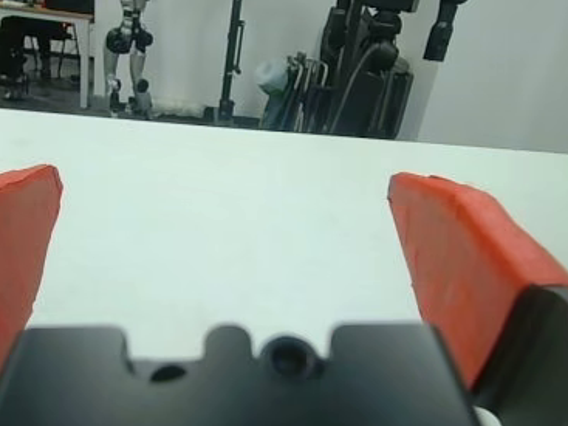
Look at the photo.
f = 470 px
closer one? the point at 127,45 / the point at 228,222 the point at 228,222
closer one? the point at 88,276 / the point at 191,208 the point at 88,276
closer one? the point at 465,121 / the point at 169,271 the point at 169,271
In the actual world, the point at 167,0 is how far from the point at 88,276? about 3046 millimetres
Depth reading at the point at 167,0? about 2949 millimetres
